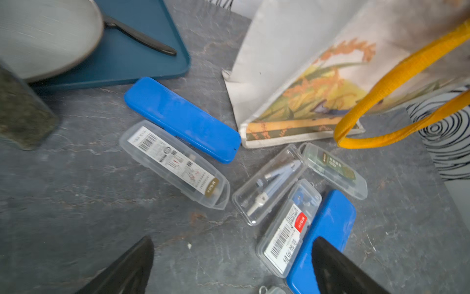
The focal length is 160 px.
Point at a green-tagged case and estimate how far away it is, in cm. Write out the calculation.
Location: (332, 171)
Edges: (327, 180), (341, 160)
Size in the image = √((341 - 327)² + (180 - 160)²) = 24 px
Physical size ≈ 4.5 cm
Distance from the camera = focal length · physical size / size in the image = 160 · 4.5 / 24 = 30.0 cm
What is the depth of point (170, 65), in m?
0.26
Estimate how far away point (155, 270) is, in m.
0.17
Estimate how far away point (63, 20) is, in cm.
21.8
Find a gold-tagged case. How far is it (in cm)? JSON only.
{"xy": [175, 165], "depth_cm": 19.3}
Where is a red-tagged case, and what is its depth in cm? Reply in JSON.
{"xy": [288, 229], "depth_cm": 21.1}
